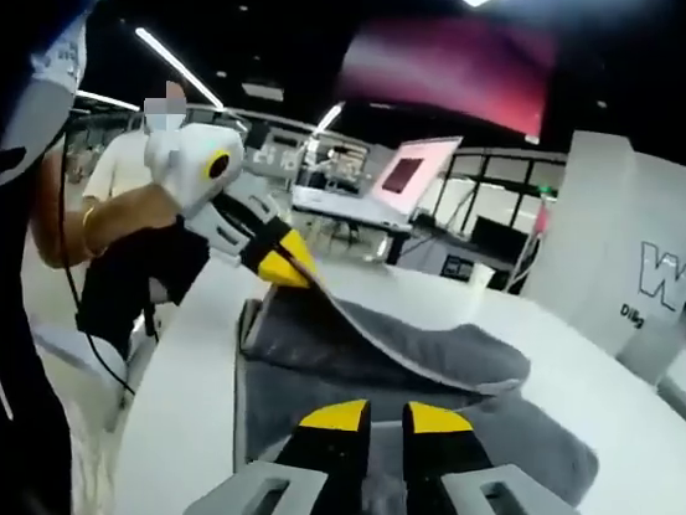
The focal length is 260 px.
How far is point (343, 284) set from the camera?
0.486m

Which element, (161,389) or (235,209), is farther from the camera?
(235,209)

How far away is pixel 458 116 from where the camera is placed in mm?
521

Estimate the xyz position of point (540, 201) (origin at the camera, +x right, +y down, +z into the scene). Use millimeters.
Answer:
(2826, -903, 3010)

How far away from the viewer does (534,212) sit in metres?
3.105

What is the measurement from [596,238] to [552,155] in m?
1.773

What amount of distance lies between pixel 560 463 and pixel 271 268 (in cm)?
34.5

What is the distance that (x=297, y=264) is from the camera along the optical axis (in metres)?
0.233

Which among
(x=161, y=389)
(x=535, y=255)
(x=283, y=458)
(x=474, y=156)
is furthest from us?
(x=474, y=156)

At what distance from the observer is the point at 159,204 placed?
0.207m

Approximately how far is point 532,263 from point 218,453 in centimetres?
318.1

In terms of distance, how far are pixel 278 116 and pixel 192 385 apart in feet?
19.532

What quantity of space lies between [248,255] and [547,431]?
1.198ft

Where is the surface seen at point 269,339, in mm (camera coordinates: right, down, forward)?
(-70, 75, 232)

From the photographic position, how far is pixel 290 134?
5185 mm

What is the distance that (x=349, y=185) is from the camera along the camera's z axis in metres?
5.142

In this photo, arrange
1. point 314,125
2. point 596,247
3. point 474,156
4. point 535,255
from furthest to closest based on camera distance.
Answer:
point 314,125, point 474,156, point 535,255, point 596,247

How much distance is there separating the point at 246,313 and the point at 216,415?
147mm

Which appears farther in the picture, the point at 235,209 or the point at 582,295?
the point at 582,295

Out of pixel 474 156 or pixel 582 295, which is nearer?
pixel 582 295

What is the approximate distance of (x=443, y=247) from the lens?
86.84 inches

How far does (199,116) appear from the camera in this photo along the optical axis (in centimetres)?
486.9

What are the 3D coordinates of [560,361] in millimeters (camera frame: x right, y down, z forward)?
(465, 218, 393)
